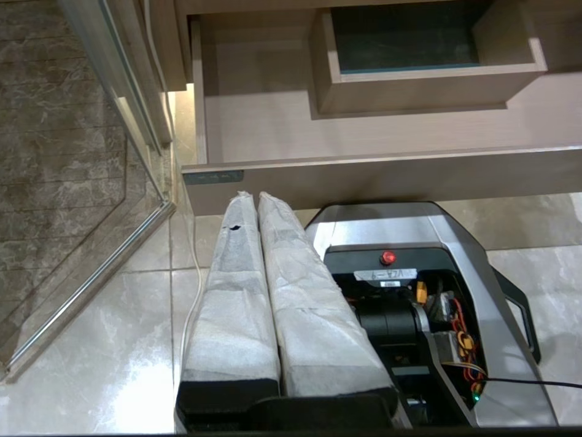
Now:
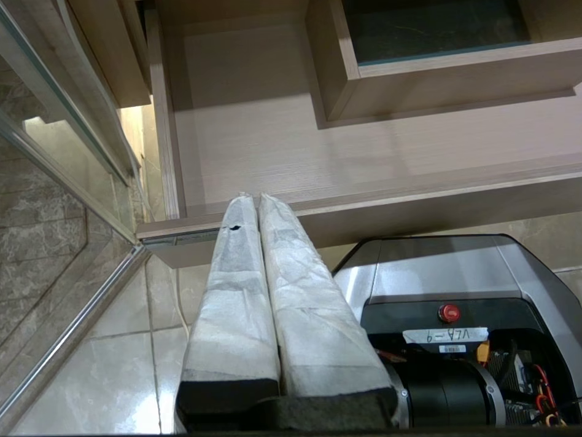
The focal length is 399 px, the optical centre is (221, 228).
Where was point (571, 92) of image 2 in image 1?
[504, 106]
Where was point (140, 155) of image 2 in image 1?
[172, 132]
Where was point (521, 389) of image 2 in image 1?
[445, 319]
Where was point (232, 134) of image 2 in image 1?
[247, 117]
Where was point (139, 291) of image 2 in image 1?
[163, 238]
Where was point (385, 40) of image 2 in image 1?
[369, 56]
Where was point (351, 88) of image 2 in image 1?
[335, 90]
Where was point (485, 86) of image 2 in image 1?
[437, 95]
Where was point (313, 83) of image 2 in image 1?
[310, 83]
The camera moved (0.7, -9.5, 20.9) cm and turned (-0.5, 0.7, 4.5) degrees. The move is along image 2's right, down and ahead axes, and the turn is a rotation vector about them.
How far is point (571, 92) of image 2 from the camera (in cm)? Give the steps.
In image 1: (504, 106)
Lens distortion: small
With the camera's turn undone = (504, 106) rotated by (0.5, -0.7, -4.5) degrees = (487, 82)
Parallax in x = 487 - 571 = -84 px
Pixels from centre = 487 - 221 = 266 px
Depth = (focal length · move right - pixels from centre · move ahead) / parallax = (399 · 0.7 - 266 · 20.9) / (-84) = (279.3 - 5559.4) / (-84) = -5280.1 / (-84) = 62.9 cm
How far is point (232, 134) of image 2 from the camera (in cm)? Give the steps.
In image 1: (247, 117)
Lens distortion: small
With the camera's turn undone = (247, 117) rotated by (0.5, -0.7, -4.5) degrees = (233, 112)
Parallax in y = 112 - 134 = -22 px
Pixels from centre = 112 - 228 = -116 px
Depth = (focal length · move down - pixels from centre · move ahead) / parallax = (399 · (-9.5) - (-116) · 20.9) / (-22) = (-3790.5 - (-2424.4)) / (-22) = -1366.1 / (-22) = 62.1 cm
